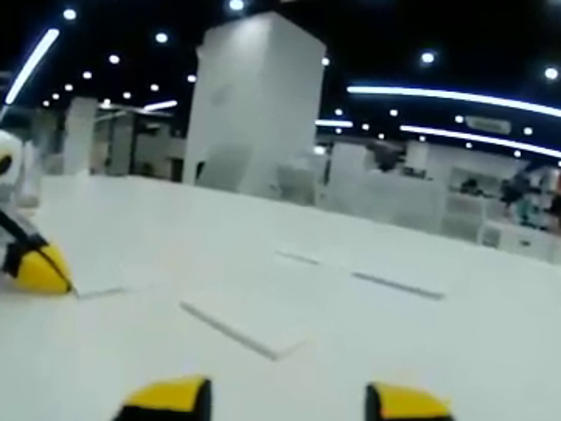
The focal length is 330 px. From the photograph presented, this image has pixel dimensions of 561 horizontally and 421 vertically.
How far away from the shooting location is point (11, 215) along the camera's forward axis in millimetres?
242

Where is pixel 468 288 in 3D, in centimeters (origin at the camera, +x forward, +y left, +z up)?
(41.4, -27.7, -11.1)

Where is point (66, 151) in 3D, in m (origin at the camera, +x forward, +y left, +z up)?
(5.054, 3.967, 1.157)

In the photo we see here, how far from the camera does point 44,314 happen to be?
20.1 centimetres

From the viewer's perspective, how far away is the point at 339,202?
1.247 m

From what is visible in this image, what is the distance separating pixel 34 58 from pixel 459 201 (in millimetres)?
5756

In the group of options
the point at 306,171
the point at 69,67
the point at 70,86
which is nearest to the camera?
the point at 306,171

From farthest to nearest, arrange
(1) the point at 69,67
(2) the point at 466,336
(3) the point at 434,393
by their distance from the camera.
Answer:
(1) the point at 69,67 → (2) the point at 466,336 → (3) the point at 434,393

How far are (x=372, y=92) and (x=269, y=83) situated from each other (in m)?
2.713

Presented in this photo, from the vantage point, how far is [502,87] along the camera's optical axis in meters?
3.881

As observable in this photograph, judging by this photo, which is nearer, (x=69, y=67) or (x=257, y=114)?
(x=257, y=114)

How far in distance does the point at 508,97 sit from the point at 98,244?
18.508 ft

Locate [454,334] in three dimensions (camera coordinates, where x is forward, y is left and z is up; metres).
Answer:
(0.264, -0.167, -0.117)

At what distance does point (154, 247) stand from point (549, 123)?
650.0cm

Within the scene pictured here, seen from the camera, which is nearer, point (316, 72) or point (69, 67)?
point (316, 72)

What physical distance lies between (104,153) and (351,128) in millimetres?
4568

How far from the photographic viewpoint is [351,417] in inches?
6.00

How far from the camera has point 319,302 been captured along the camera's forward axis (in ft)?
1.064

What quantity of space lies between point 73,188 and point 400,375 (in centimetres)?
115.9

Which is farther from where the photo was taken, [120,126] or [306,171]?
[120,126]

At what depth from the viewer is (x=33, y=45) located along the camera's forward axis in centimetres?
340.3

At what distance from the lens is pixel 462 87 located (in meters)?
4.376

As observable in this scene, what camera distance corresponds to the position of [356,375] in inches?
7.74
